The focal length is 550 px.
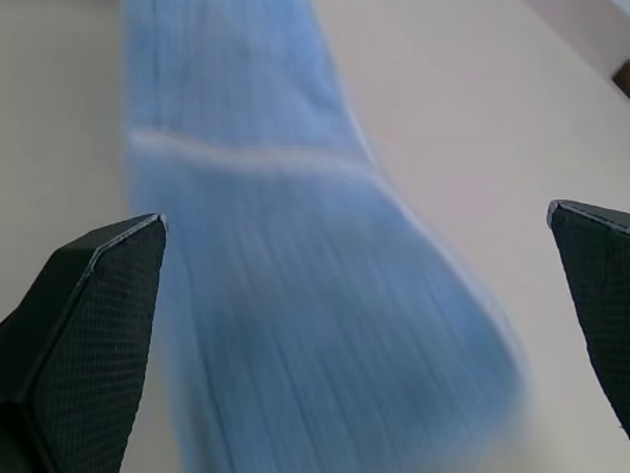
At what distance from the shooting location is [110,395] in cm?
7.7

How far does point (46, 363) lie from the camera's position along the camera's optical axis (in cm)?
6.1

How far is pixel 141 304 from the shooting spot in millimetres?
92

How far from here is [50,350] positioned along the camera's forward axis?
0.06m

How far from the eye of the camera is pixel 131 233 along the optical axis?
8.9cm

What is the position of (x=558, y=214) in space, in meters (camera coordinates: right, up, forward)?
(0.047, 0.004, 0.106)

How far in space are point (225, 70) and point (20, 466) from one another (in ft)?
0.73

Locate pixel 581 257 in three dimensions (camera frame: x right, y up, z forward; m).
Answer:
(0.046, -0.004, 0.096)

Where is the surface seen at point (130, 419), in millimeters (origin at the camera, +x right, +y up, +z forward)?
(-28, -28, 84)

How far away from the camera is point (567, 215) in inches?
3.95

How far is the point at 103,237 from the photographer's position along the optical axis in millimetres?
83

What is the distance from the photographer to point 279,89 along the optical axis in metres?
0.26

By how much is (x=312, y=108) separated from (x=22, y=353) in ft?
0.73

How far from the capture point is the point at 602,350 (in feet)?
0.29
